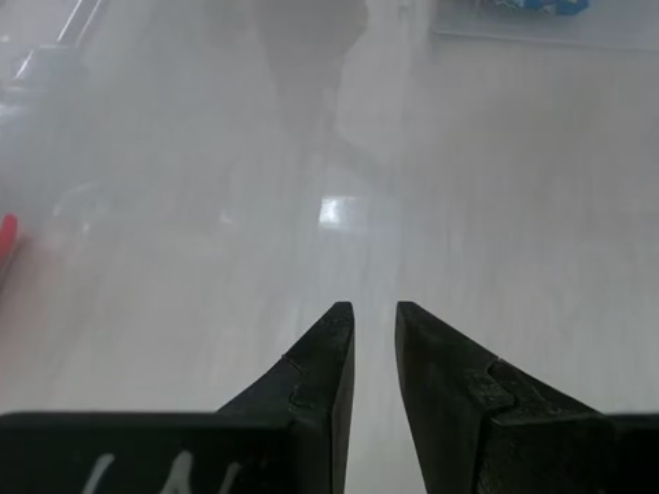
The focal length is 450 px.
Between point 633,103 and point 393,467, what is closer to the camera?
point 393,467

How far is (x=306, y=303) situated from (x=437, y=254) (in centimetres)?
9.2

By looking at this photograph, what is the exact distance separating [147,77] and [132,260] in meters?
0.180

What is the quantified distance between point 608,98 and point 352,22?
223 mm

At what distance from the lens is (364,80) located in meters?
0.370

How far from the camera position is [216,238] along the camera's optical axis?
317mm

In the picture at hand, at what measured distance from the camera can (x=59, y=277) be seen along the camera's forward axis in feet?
1.035

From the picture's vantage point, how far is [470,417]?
0.202 feet

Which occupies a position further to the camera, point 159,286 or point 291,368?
point 159,286

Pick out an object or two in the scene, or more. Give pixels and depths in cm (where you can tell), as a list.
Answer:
- glossy white tabletop [512,206]: 30.5 cm
- blue packet [532,10]

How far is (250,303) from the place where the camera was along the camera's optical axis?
0.961 feet

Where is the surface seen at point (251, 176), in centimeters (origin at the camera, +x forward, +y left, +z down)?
(33.8, 5.9, -5.3)

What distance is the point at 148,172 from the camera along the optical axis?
1.146 ft

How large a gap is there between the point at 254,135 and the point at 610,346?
28.7 cm

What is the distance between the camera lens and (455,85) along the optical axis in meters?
0.358

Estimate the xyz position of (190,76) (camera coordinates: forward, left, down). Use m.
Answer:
(0.392, 0.123, -0.150)

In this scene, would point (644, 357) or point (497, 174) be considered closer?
point (644, 357)

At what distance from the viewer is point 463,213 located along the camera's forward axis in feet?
1.006
